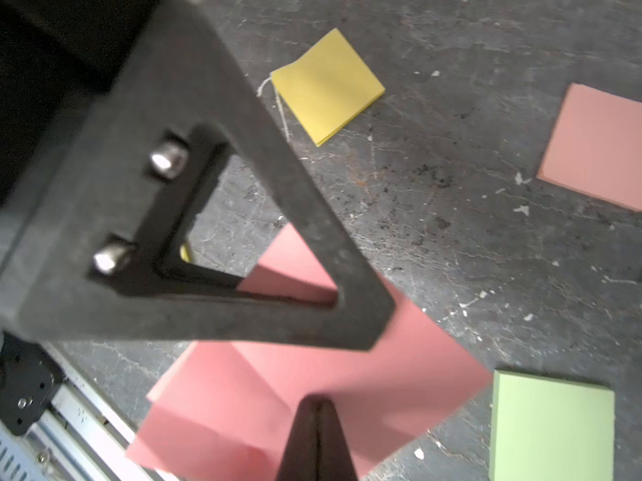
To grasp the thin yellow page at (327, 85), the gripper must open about 7.8 cm.
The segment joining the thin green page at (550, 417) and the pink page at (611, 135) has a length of 21.1 cm.
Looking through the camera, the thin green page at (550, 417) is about 23.1 cm away.
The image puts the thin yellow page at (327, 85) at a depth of 28.8 cm.
